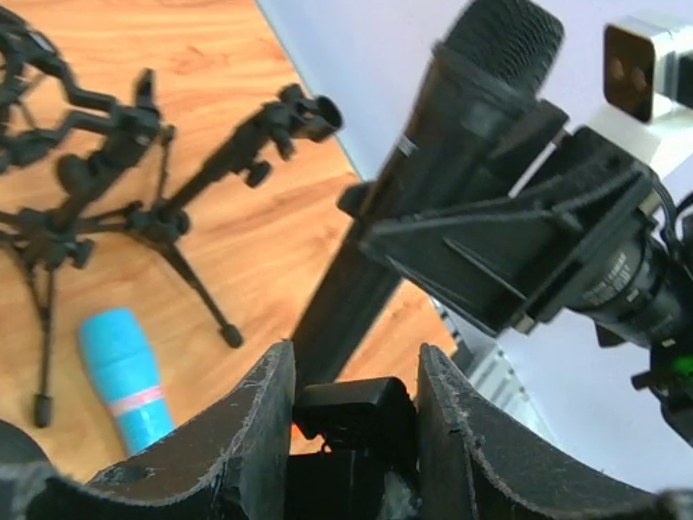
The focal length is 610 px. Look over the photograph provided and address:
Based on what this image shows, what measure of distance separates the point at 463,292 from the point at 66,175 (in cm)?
21.1

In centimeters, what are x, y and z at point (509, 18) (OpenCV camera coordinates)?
(6.4, -9.4, 23.9)

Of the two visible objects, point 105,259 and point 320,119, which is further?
point 105,259

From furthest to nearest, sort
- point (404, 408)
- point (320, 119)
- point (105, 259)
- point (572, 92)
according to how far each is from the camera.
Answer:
point (572, 92) > point (105, 259) > point (320, 119) > point (404, 408)

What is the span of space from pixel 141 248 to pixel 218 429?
17.48 inches

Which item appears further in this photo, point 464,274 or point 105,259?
point 105,259

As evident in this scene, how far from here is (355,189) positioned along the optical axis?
0.291 metres

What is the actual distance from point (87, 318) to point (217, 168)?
15.1cm

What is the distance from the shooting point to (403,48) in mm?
766

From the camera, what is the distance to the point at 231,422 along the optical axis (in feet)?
0.308

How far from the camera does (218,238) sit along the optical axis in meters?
0.568

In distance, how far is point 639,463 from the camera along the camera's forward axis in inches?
30.56

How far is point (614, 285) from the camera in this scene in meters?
0.301

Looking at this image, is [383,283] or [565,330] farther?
[565,330]

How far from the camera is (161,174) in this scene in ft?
1.766

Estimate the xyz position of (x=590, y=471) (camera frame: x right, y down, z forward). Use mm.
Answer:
(32, 27, 76)

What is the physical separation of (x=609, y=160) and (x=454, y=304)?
0.301 ft

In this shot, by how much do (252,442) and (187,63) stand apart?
609mm

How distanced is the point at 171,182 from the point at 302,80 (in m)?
0.288

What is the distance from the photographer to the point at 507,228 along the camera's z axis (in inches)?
10.49

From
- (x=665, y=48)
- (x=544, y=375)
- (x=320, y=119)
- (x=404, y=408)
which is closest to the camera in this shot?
(x=404, y=408)

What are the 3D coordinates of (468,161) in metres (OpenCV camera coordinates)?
(0.052, -0.041, 0.257)

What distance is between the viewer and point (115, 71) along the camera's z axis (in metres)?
0.563
